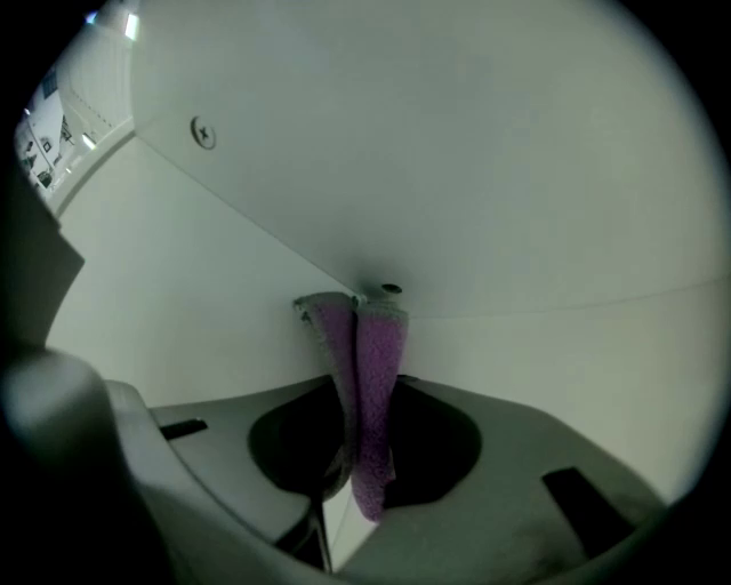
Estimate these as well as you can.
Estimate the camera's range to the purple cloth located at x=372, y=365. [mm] About 83 millimeters.
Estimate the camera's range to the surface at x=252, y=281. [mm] About 87 millimeters.
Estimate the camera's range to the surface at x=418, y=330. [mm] About 150 millimeters.
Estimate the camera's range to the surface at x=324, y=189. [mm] About 66 millimeters.
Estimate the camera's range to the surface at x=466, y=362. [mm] About 112 millimeters.
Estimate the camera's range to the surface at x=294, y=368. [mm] About 98 millimeters.
